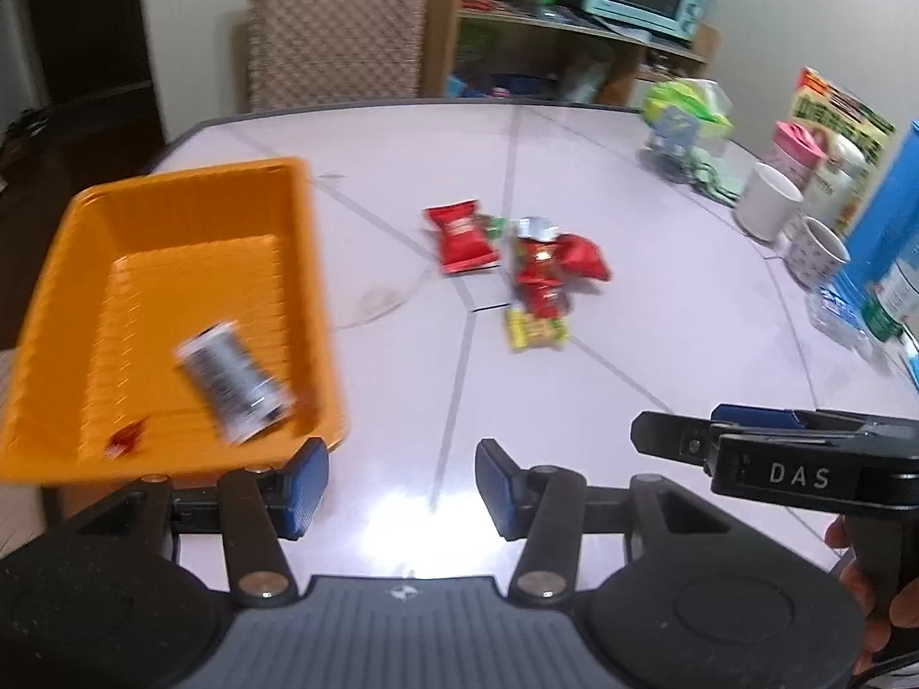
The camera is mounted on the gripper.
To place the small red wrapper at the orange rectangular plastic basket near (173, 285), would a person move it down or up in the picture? Up.
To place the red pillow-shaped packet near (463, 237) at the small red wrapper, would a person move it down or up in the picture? Down.
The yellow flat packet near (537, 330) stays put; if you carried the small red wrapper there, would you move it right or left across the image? Right.
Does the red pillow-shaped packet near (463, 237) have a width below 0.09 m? Yes.
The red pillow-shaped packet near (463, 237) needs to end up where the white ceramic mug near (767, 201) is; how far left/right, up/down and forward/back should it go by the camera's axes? Right 0.43 m, up 0.09 m, forward 0.07 m.
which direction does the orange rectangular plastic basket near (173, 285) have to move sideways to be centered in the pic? Right.
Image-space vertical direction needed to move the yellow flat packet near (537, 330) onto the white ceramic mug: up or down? Up.
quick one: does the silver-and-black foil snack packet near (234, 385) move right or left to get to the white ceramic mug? Right.
